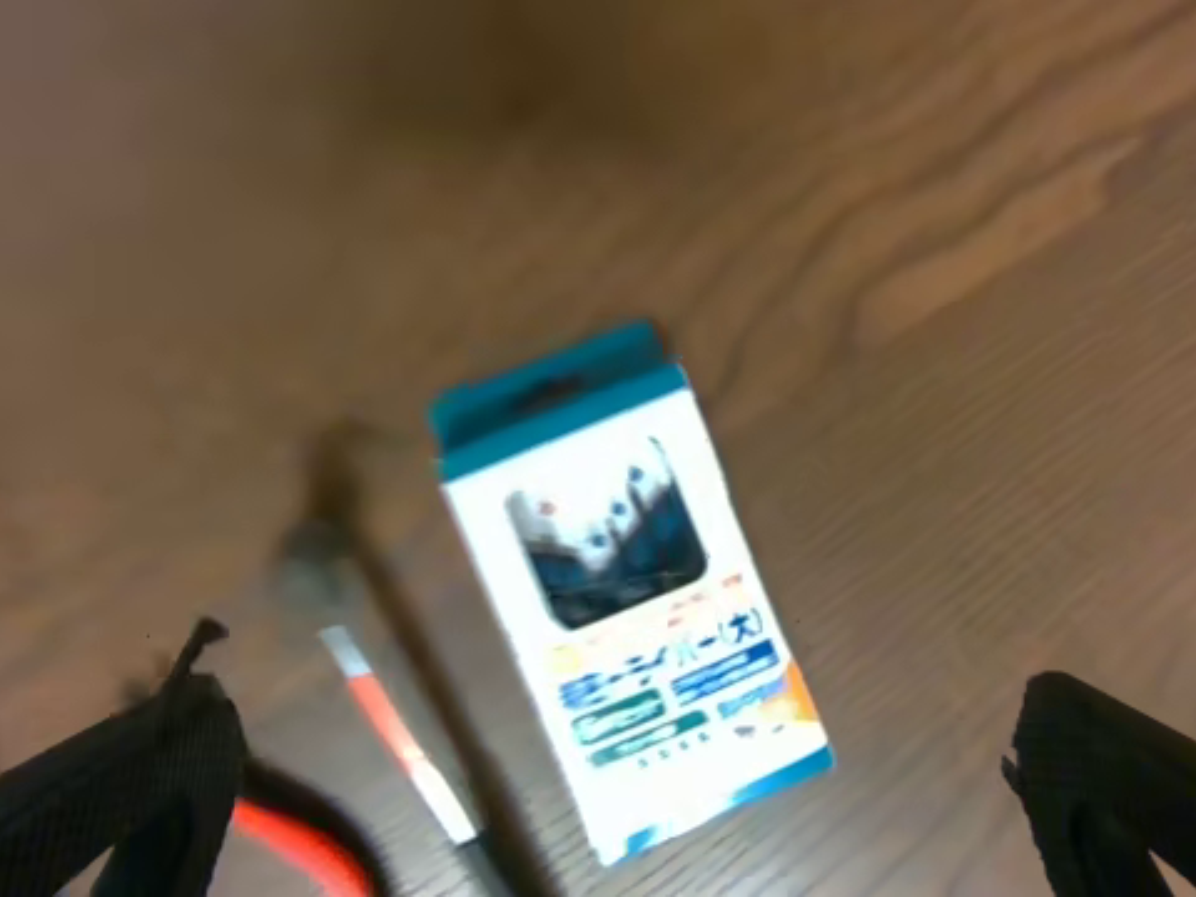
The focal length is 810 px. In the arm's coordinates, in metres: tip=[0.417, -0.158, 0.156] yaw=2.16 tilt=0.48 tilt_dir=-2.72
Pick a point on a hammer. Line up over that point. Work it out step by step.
Hammer: pixel (392, 711)
Going straight down, the gripper lands at: (579, 585)
Gap right in the image ≈ -0.057 m
Gap up in the image ≈ -0.042 m
Image right, in the arm's axes = (cos(yaw), sin(yaw)) = (cos(2.16), sin(2.16)) = (-0.556, 0.831)
Image up, in the arm's axes = (-sin(yaw), cos(yaw)) = (-0.831, -0.556)
Move = gap right * image right + gap up * image up = -0.057 * (-0.556, 0.831) + (-0.042) * (-0.831, -0.556) = (0.067, -0.024) m
Target = tip + move = (0.417, -0.158) + (0.067, -0.024) = (0.484, -0.182) m
Length of the move = sqrt(0.067^2 + (-0.024)^2) = 0.071 m
Lined up before moving (within 0.02 m)? 0.071 >= 0.02, so no
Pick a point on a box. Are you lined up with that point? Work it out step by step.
Box: pixel (624, 586)
Going straight down, the gripper lands at: (579, 585)
Gap right in the image ≈ 0.013 m
Gap up in the image ≈ 0.000 m
Image right, in the arm's axes = (cos(yaw), sin(yaw)) = (cos(2.16), sin(2.16)) = (-0.556, 0.831)
Image up, in the arm's axes = (-sin(yaw), cos(yaw)) = (-0.831, -0.556)
Move = gap right * image right + gap up * image up = 0.013 * (-0.556, 0.831) + 0.000 * (-0.831, -0.556) = (-0.007, 0.011) m
Target = tip + move = (0.417, -0.158) + (-0.007, 0.011) = (0.410, -0.147) m
Length of the move = sqrt((-0.007)^2 + 0.011^2) = 0.013 m
Lined up (within 0.02 m)? 0.013 < 0.02, so yes
